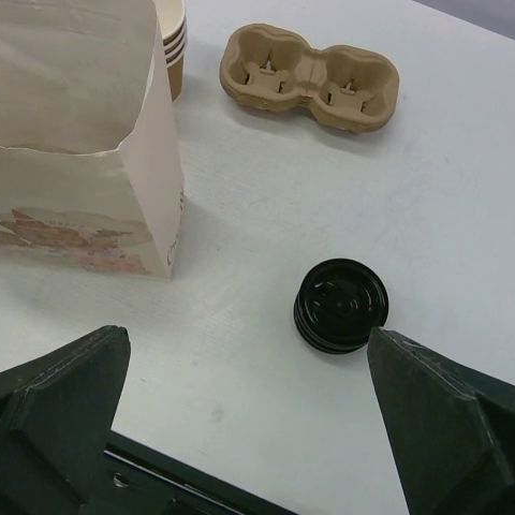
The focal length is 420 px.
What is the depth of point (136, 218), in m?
0.299
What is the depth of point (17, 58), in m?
0.325
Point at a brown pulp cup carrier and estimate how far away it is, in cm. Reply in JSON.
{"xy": [273, 72], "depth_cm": 55.2}
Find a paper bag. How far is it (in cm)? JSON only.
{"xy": [72, 181], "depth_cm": 24.2}
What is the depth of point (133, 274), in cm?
45.8
